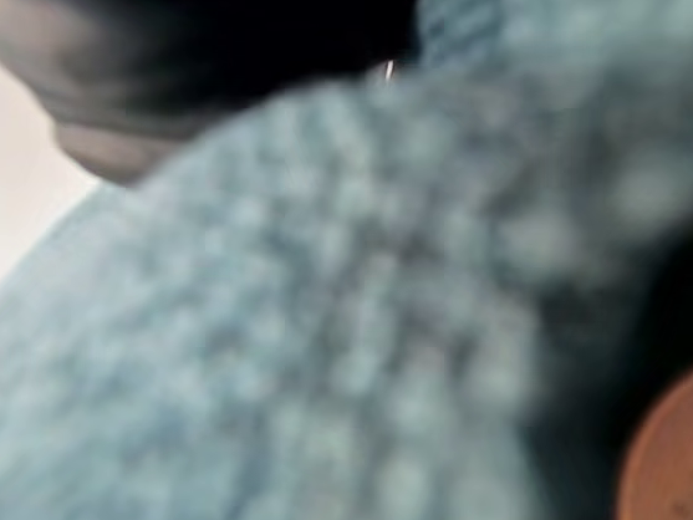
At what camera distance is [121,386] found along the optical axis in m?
0.065

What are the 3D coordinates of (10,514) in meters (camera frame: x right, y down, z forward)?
(-0.054, 0.041, 0.061)

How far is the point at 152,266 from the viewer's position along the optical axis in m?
0.061

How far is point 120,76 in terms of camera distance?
0.201 ft

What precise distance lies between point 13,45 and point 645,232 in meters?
0.090

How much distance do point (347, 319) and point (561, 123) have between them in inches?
1.04

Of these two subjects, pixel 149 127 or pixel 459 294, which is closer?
pixel 459 294

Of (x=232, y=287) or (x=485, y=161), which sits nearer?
(x=485, y=161)

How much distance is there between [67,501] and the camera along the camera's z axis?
2.40 inches

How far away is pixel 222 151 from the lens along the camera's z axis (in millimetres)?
52

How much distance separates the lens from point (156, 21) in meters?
0.056

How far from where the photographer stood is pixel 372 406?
0.032 m

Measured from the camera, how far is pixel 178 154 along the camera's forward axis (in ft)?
0.229

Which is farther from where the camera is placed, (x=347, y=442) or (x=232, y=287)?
(x=232, y=287)

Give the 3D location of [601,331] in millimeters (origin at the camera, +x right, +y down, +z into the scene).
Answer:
(26, 7, 40)

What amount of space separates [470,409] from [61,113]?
79 millimetres

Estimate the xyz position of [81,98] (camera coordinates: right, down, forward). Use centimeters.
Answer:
(-4.3, -2.6, 6.5)

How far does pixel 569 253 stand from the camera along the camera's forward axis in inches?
1.37

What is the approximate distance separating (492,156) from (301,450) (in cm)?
3.4
